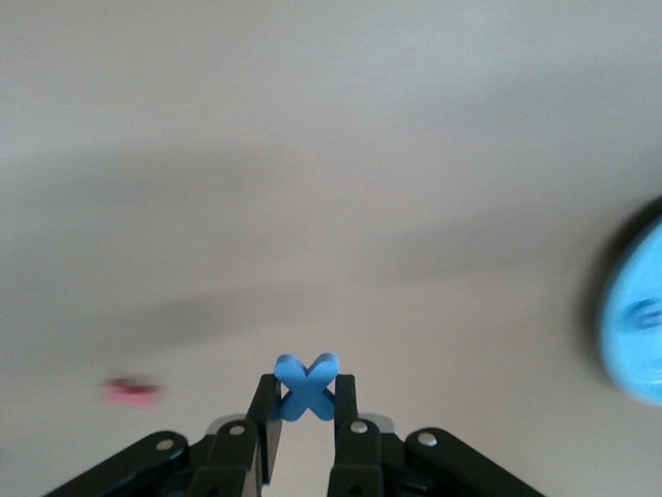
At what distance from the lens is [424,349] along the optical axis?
0.319 metres

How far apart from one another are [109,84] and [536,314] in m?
0.345

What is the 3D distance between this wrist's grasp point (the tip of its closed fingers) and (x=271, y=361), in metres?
0.143

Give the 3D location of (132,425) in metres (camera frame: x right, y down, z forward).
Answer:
(-0.151, 0.131, 0.298)

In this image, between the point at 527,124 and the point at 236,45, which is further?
the point at 527,124

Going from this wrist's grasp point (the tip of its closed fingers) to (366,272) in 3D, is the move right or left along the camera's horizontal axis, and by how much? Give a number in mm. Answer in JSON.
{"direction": "right", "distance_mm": 35}

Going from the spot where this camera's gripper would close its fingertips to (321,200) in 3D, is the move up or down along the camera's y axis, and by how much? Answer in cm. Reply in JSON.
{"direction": "up", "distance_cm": 9.3}

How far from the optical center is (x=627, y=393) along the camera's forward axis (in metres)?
0.370

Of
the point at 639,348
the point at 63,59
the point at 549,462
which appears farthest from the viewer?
the point at 549,462

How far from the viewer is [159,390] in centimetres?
29.3

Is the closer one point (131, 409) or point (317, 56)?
point (317, 56)

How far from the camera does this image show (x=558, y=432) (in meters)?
0.371

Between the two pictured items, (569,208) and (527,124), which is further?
(569,208)

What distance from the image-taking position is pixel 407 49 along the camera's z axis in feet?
0.816

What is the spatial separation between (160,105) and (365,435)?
0.711 ft

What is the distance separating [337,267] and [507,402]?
0.204 m

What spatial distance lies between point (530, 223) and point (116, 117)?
0.290m

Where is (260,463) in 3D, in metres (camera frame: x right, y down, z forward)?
(-0.022, 0.065, 0.120)

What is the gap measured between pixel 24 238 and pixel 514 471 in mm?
446

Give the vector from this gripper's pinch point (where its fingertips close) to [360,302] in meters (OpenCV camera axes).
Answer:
(0.031, -0.021, 0.133)

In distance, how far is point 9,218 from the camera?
0.242 meters

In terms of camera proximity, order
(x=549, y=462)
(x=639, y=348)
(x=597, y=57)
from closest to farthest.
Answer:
(x=597, y=57)
(x=639, y=348)
(x=549, y=462)

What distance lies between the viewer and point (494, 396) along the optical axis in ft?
1.135

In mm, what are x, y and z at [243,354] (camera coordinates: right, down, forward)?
(-66, 77, 295)

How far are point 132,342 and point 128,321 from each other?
0.016 m

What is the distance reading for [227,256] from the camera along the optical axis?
0.888 feet

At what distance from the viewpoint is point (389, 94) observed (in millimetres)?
255
